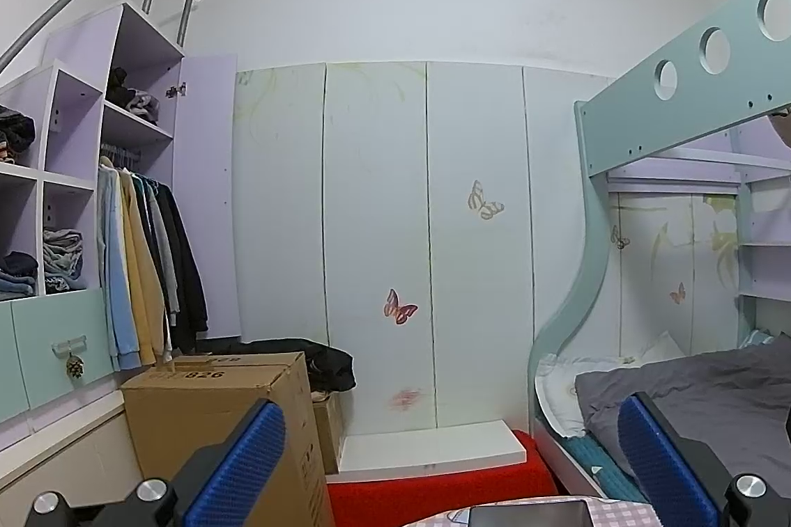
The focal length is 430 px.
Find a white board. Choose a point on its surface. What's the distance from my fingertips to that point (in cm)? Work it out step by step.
Where the fingertips would meet: pixel (452, 389), depth ≈ 13.1 cm
White board: pixel (373, 138), depth ≈ 153.0 cm
Forward = object depth − fingertip depth = 153.0 − 13.1 = 139.9 cm
Right of the fingertips ≈ -29.4 cm
Down from the fingertips ≈ -54.7 cm
Total distance = √(forward² + right² + down²) = √(139.9² + (-29.4)² + (-54.7)²) = 153.1 cm
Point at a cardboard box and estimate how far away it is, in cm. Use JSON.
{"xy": [327, 402], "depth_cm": 127.5}
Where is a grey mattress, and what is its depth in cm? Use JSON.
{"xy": [730, 399], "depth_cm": 119.3}
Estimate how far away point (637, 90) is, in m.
1.169
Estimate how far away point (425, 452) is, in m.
1.387
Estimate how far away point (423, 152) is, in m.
1.558
